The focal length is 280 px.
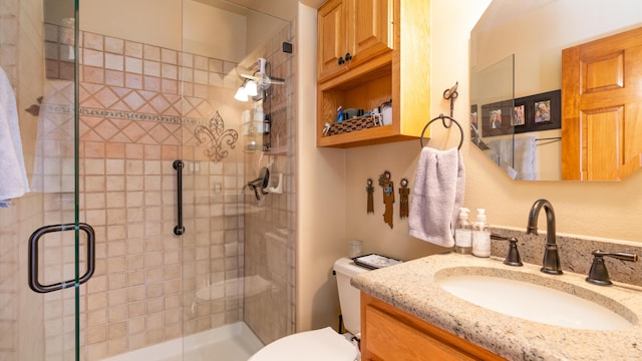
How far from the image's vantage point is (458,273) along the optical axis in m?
0.94

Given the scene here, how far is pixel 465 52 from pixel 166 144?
196 cm

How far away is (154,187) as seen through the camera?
201 cm

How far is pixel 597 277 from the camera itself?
2.52 feet

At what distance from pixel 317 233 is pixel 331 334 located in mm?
550

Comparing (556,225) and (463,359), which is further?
(556,225)

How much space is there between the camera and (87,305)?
182cm

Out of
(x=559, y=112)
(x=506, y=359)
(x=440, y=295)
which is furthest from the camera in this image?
(x=559, y=112)

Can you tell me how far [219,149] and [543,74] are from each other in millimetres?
1670

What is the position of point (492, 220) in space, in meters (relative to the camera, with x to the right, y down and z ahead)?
(0.67, 0.16, 1.11)

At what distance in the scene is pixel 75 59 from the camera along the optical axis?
1044mm

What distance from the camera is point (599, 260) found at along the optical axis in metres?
0.77

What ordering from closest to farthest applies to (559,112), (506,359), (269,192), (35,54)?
(506,359)
(559,112)
(35,54)
(269,192)

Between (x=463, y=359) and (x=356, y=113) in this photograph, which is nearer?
(x=463, y=359)

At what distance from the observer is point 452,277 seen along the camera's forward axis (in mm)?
931

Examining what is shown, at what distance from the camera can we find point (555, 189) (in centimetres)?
95

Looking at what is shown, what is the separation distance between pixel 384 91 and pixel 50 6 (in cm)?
151

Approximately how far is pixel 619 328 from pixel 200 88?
2.08m

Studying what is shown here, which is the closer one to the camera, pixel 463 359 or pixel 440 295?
pixel 463 359

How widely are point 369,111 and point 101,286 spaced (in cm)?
205

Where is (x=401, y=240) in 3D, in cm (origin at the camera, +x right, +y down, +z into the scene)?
(42, 31, 146)

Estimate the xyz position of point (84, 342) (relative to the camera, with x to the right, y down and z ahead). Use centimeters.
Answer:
(-152, 104, 180)

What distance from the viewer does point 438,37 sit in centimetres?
126
